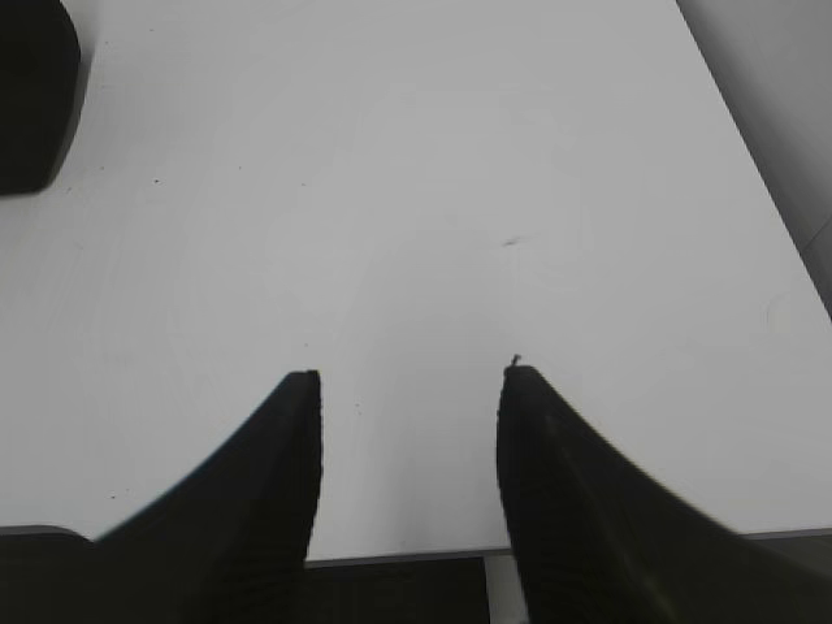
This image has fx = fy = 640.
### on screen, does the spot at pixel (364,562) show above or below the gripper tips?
Below.

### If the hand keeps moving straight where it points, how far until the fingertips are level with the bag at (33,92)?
Roughly 306 mm.

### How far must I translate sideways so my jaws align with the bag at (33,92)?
222 mm left.

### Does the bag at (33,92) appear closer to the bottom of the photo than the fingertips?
No.

